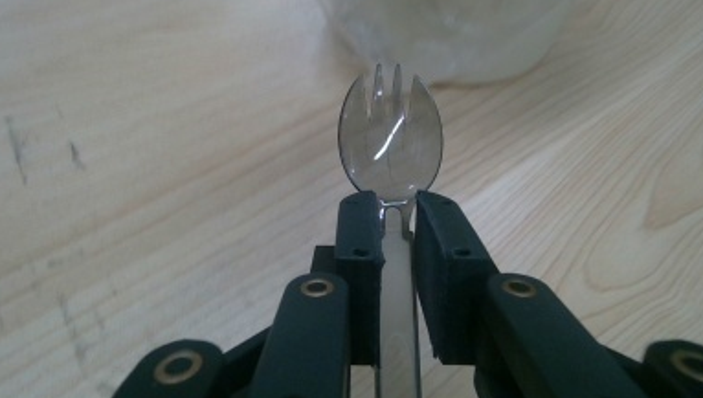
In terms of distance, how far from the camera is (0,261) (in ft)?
0.498

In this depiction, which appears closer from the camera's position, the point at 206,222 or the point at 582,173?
the point at 206,222

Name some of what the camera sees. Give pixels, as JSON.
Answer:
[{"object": "clear spork", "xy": [390, 143]}]

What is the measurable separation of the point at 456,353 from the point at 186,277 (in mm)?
110

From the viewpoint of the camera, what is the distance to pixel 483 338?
7.6 cm

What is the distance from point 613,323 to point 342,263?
0.130 meters

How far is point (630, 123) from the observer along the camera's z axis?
0.204 metres

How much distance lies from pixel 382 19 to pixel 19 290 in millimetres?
183

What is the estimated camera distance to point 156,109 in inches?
7.65

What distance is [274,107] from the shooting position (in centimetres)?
19.9

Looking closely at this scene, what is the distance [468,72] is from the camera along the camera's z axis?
199 mm

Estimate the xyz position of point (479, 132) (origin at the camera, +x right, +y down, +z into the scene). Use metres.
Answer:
(0.063, -0.032, 0.196)

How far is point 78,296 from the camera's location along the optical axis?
0.146 m

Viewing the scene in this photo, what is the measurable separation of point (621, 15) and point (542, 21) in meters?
0.109

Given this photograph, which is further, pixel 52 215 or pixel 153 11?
pixel 153 11

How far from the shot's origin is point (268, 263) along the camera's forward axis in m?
0.156

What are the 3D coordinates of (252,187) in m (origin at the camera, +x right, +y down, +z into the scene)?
(-0.043, -0.005, 0.174)

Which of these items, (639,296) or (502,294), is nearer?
(502,294)
